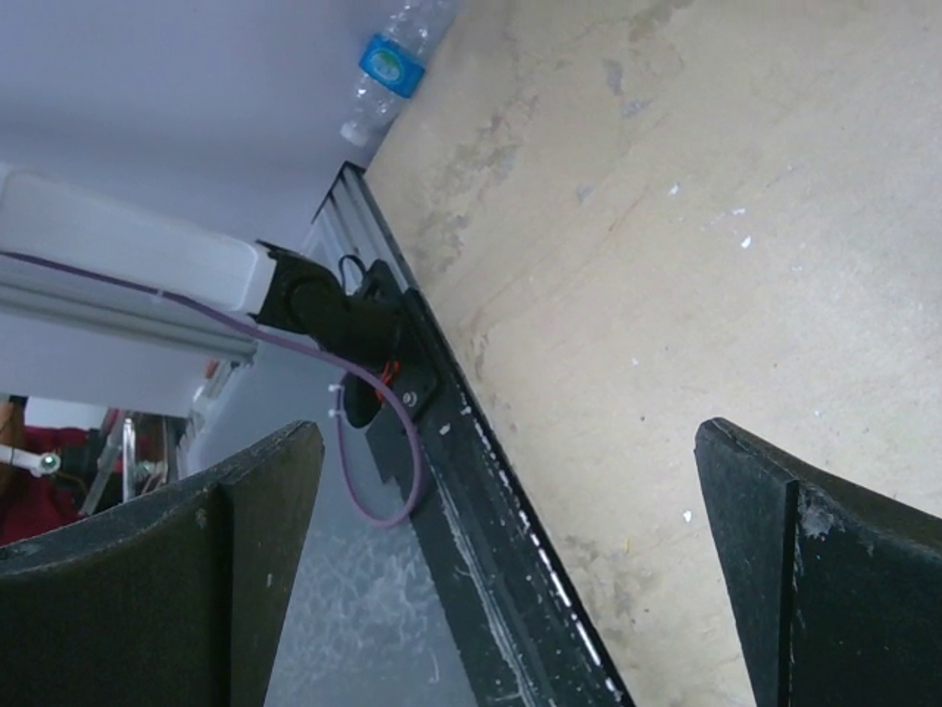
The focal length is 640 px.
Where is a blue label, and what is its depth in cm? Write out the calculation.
Position in the image: (386, 62)
Edge pixels: (366, 49), (418, 83)
Size in the image = sqrt((418 - 366)**2 + (83 - 49)**2) = 62 px
Actual size ~ 6.4 cm
Depth = focal length * actual size / size in the image = 640 * 6.4 / 62 = 66.1 cm
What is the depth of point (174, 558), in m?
0.085
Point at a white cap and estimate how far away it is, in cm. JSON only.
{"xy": [356, 136], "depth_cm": 75.7}
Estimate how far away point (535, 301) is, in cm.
50.3
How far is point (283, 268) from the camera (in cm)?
51.6
